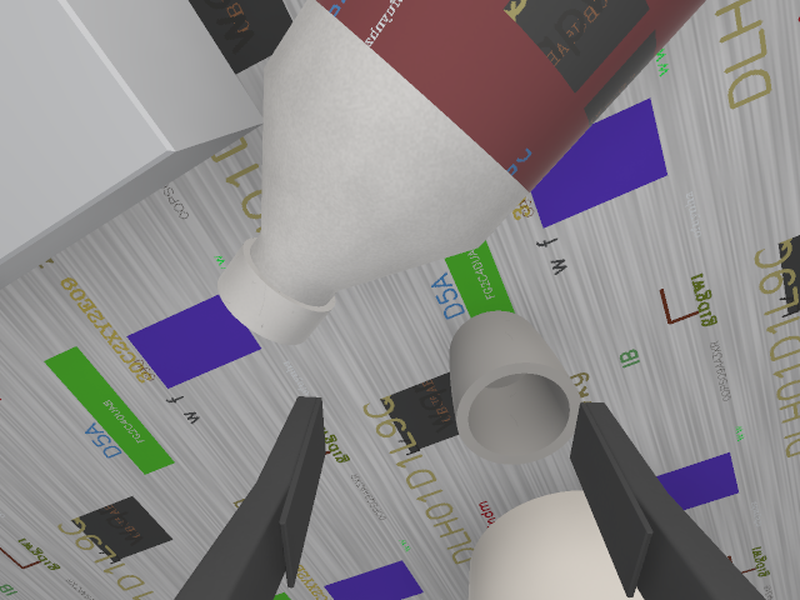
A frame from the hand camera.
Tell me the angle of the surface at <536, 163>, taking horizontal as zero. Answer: 47°.
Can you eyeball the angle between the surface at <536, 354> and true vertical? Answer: 1°.
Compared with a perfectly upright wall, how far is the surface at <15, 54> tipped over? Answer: 90°.
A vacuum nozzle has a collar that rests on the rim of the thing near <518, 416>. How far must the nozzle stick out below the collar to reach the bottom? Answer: 1.4 inches.
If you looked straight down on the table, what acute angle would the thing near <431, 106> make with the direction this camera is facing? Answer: 41°.
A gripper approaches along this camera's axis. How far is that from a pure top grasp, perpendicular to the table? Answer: 24°.
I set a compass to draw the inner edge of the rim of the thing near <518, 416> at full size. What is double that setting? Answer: 1.2 inches.
